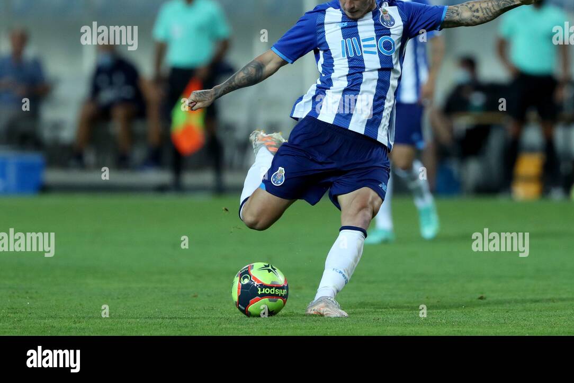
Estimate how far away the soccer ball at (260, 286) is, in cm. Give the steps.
Edges: (231, 289), (289, 289)
Actual size ≈ 28.8 cm
Size in pixels = 289 - 231 = 58 px
Focal length ≈ 1250 px
Depth = focal length · actual size / size in pixels = 1250 · 28.8 / 58 = 620.7 cm
